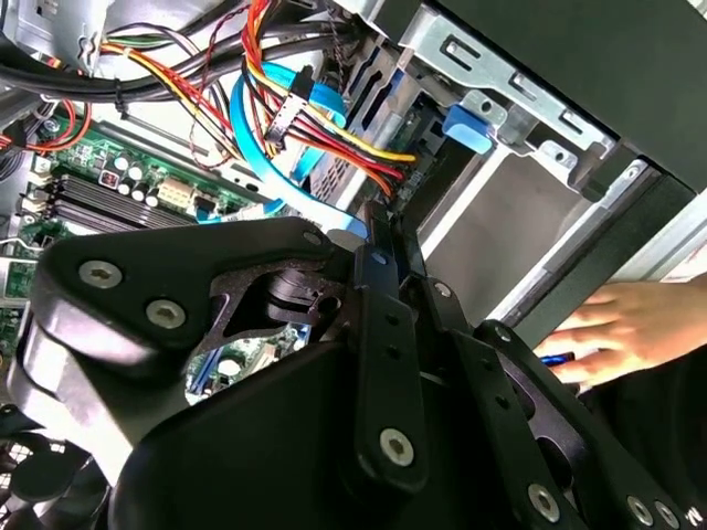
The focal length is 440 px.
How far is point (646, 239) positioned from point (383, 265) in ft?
0.375

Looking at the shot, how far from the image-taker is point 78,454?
329 mm

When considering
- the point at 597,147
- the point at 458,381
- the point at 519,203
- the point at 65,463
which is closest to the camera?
the point at 458,381

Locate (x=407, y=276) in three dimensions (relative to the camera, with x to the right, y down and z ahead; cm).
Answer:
(1.7, 0.4, 13.3)

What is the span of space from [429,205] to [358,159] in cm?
3.5

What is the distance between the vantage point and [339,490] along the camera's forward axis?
6.3 cm

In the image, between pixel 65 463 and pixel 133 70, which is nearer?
pixel 133 70

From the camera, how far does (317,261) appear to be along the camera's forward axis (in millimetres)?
109

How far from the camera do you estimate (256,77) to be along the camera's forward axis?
5.44 inches

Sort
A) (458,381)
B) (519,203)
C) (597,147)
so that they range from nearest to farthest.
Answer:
(458,381)
(597,147)
(519,203)

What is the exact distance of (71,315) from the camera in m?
0.065

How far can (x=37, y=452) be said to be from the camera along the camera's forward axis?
1.053 ft

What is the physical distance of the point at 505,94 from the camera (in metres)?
0.134

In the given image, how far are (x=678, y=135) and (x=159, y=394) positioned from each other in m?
0.170

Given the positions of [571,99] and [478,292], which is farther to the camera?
[478,292]

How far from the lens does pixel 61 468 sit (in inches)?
12.44

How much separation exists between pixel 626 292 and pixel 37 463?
20.05 inches

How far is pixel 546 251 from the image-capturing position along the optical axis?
6.89 inches

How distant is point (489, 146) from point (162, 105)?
0.220m

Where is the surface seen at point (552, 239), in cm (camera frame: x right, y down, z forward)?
(8.1, -1.0, 17.6)

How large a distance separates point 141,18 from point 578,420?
0.292m

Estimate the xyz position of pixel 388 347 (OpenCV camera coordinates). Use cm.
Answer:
(0.7, 1.6, 8.5)

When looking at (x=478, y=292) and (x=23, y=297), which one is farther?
(x=23, y=297)
